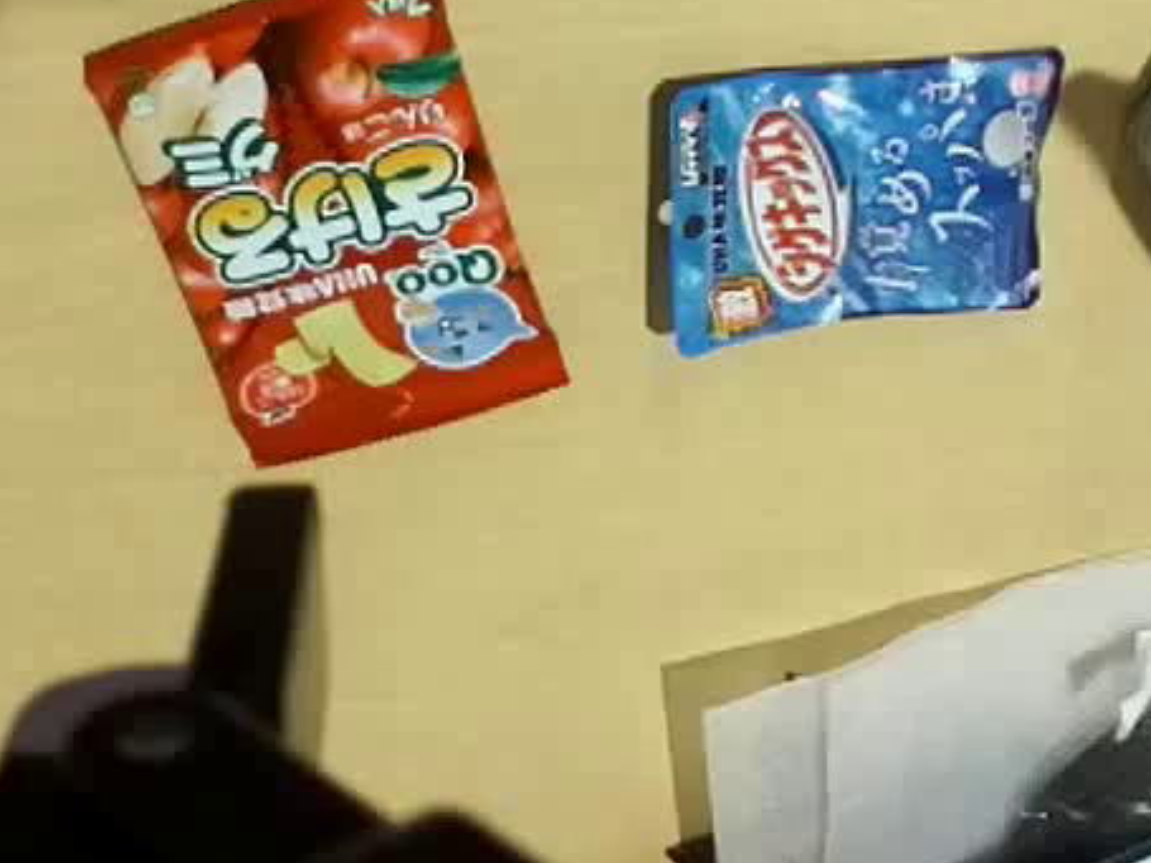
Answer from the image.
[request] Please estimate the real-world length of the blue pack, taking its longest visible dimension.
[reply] Roughly 116 millimetres.
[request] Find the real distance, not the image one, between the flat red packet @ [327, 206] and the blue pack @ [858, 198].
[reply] Roughly 157 millimetres.
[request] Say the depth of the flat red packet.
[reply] Roughly 525 millimetres.
